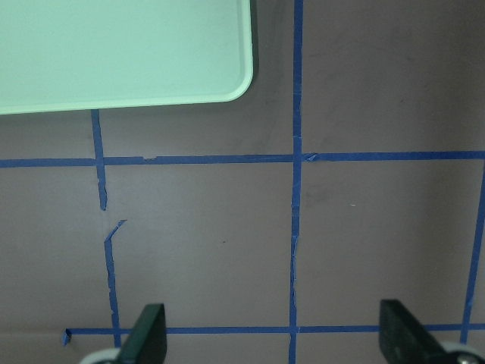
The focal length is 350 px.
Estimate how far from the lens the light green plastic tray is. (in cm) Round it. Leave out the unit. 40
